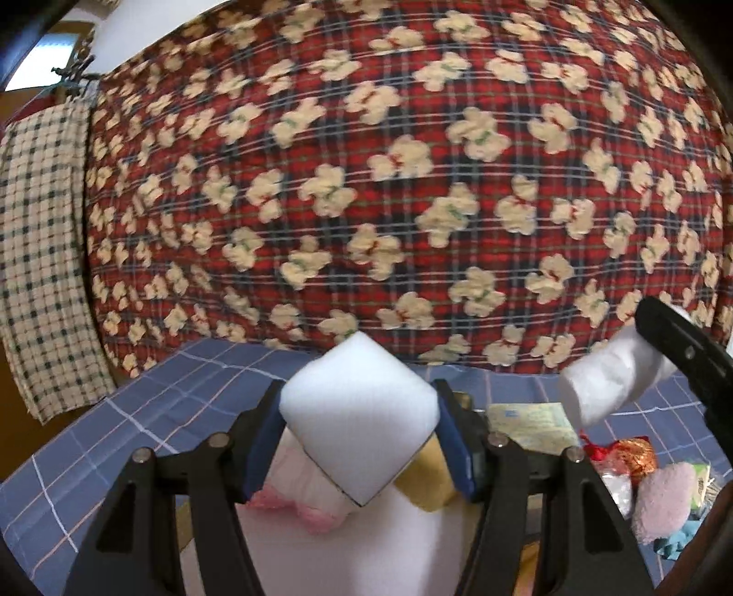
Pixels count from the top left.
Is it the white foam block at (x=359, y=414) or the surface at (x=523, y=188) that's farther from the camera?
surface at (x=523, y=188)
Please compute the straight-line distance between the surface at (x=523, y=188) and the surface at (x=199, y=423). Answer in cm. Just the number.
49.8
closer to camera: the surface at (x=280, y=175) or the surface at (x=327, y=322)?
surface at (x=280, y=175)
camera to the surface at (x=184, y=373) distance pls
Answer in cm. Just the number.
39.1
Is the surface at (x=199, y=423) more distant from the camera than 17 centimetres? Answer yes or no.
yes
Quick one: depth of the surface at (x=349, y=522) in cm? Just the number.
18.0
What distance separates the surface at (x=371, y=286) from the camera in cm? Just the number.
38.1
